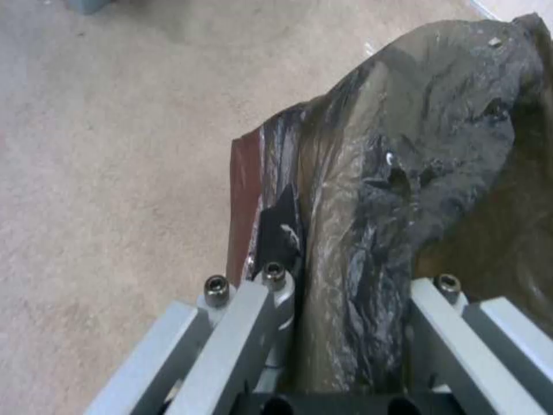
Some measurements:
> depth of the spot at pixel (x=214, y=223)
about 403mm
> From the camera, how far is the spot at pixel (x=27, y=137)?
about 377mm
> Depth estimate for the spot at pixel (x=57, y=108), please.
about 403mm
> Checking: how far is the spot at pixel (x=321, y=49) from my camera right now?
about 580mm
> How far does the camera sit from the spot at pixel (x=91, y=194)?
about 372mm
